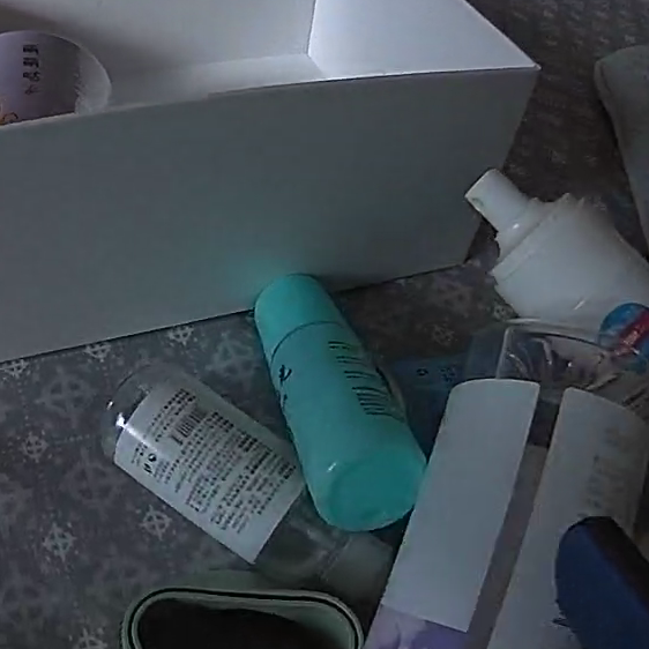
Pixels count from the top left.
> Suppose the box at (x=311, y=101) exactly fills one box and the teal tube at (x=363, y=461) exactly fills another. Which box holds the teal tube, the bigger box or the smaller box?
the smaller box
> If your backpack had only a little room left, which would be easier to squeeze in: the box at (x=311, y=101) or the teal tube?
the teal tube
